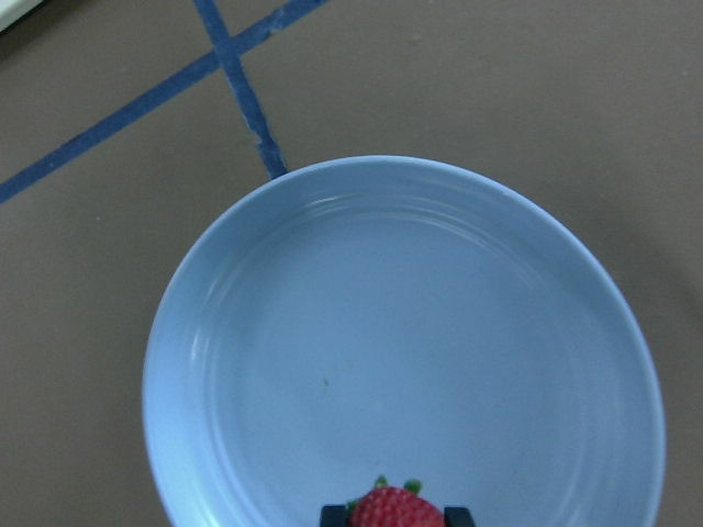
What's the distance to pixel <633, 77> from the camera position? -> 193 millimeters, roughly.
Can you tell if pixel <62, 35> is more than 110 millimeters away from the camera? True or false? -> true
depth from camera for pixel <688, 302> -> Around 185 millimeters.
how far away is pixel <43, 92> from the camera in this shot -> 269 millimeters, roughly.
Do you think pixel <282, 193> or pixel <655, 448> is closer to the camera? -> It looks like pixel <655, 448> is nearer.
In this picture, how far from the camera is pixel <570, 351>? -> 191 millimeters.
